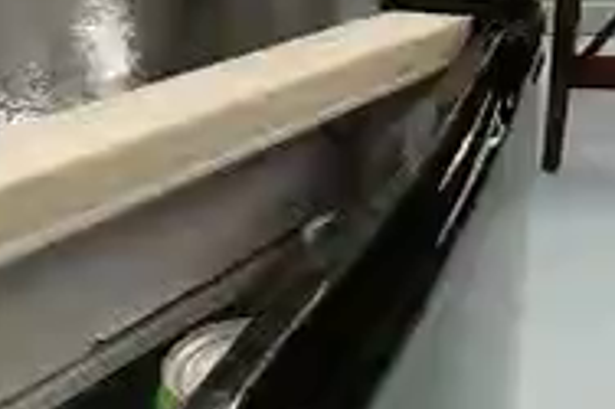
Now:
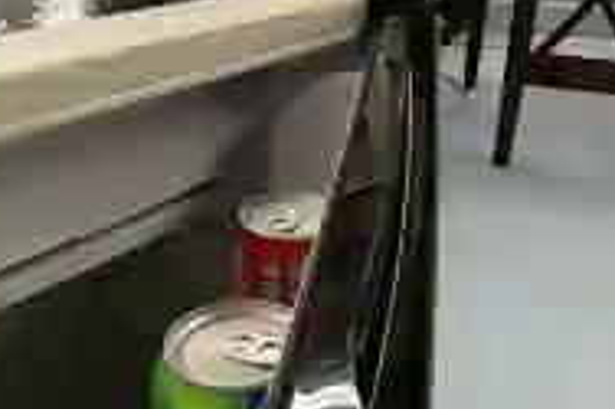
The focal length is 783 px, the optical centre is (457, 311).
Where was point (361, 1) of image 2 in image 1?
[461, 29]
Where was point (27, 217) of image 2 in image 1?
[159, 270]
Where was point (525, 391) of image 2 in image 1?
[602, 400]
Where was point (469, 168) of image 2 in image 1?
[519, 176]
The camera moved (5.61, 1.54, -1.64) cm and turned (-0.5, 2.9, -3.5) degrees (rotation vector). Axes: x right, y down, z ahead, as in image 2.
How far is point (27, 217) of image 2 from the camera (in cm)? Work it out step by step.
Match in image 1: (159, 270)
Lens distortion: small
Corrected for the turn = (159, 270) rotated by (0.5, -2.9, 3.5) degrees = (116, 242)
Disparity in x = 116 - 27 = 89 px
Pixels from centre = 116 - 457 = -341 px
Depth = (focal length * move right - pixels from centre * move ahead) / disparity = (783 * 5.61 - (-341) * (-1.64)) / 89 = (4392.63 - 559.24) / 89 = 3833.39 / 89 = 43.1 cm
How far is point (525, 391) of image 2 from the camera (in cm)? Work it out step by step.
Match in image 1: (602, 400)
Lens distortion: small
Corrected for the turn = (602, 400) rotated by (0.5, -2.9, 3.5) degrees = (556, 400)
Disparity in x = 556 - 525 = 31 px
Pixels from centre = 556 - 457 = 99 px
Depth = (focal length * move right - pixels from centre * move ahead) / disparity = (783 * 5.61 - 99 * (-1.64)) / 31 = (4392.63 - (-162.36)) / 31 = 4554.99 / 31 = 146.9 cm
